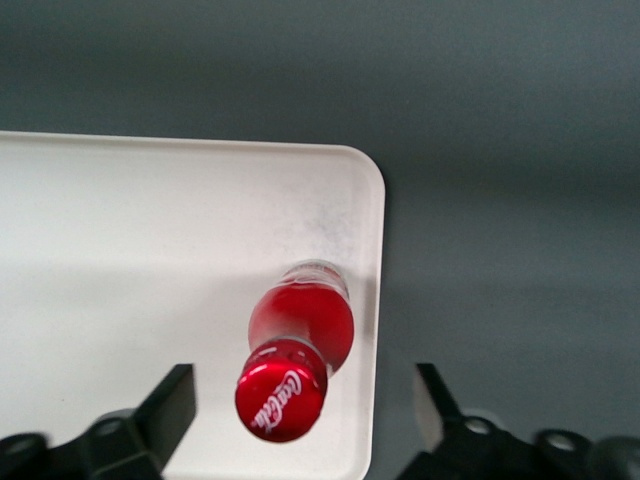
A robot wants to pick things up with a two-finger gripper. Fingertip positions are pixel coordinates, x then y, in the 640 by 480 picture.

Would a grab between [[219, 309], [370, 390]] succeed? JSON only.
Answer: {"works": true}

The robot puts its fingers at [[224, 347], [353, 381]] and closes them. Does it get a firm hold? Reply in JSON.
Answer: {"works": true}

